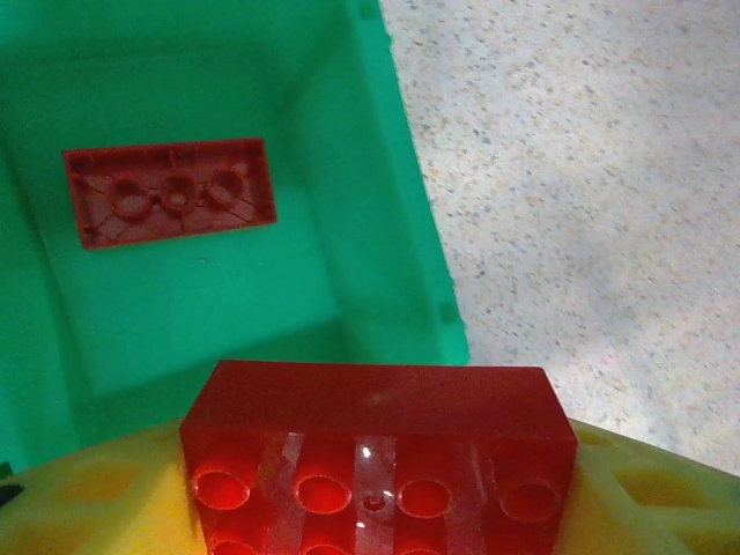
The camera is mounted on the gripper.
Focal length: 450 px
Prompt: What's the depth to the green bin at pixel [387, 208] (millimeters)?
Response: 135

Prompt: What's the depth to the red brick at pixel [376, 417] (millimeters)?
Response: 73

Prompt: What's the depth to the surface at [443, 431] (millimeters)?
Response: 70

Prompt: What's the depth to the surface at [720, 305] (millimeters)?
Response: 316

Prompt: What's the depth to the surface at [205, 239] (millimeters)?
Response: 177

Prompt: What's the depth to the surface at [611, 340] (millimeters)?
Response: 272

